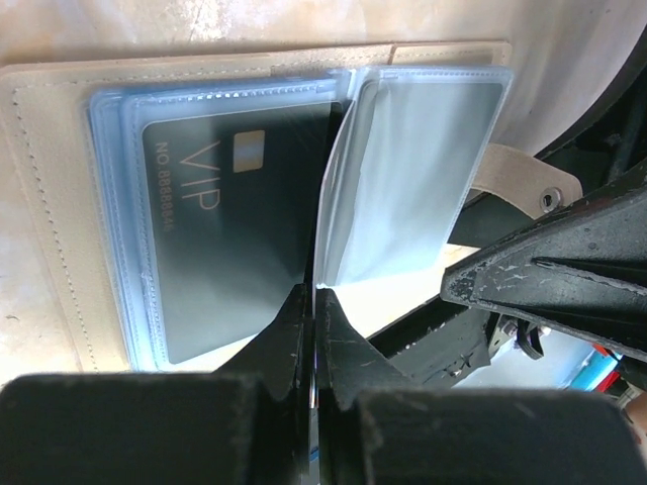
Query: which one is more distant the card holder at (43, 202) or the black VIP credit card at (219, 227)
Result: black VIP credit card
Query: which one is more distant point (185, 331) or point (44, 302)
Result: point (185, 331)
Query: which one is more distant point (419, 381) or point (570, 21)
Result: point (419, 381)
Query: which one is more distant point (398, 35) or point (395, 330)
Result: point (395, 330)
